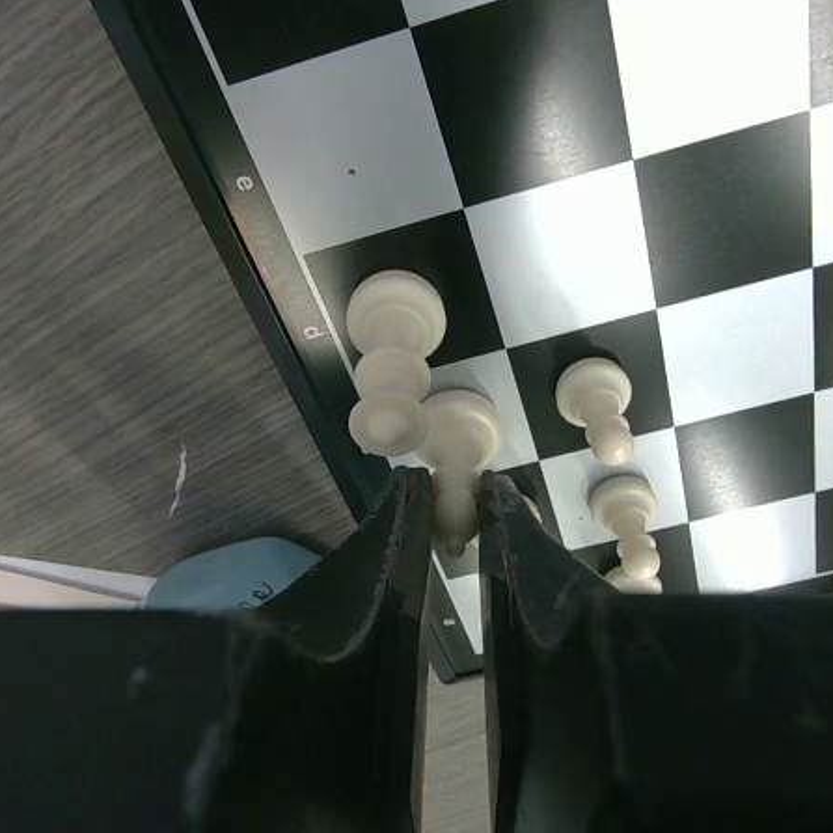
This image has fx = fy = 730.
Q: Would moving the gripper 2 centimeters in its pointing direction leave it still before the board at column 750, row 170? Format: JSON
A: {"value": true}
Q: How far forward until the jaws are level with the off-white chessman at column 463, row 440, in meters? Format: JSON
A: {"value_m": 0.009}
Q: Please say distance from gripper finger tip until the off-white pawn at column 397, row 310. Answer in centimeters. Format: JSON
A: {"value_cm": 3.7}
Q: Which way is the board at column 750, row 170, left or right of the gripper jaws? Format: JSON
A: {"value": "right"}
